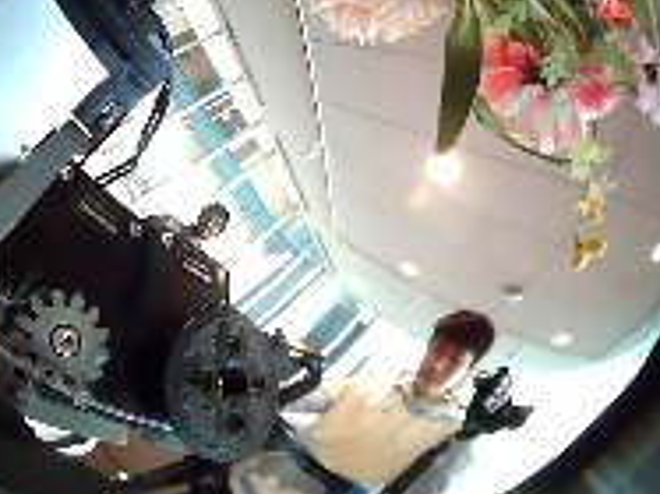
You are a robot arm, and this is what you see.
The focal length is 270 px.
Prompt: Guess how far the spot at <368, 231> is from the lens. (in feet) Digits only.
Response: 11

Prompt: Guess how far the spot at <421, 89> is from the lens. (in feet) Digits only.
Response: 5

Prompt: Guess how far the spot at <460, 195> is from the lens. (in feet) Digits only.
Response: 7

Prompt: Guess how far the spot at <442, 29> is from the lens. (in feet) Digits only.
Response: 3

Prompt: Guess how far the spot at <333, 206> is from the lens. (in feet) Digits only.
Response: 12

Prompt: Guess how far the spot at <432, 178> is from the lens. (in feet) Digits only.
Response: 7

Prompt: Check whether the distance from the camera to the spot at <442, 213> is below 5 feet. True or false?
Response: False.

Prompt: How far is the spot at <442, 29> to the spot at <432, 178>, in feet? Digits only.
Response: 4

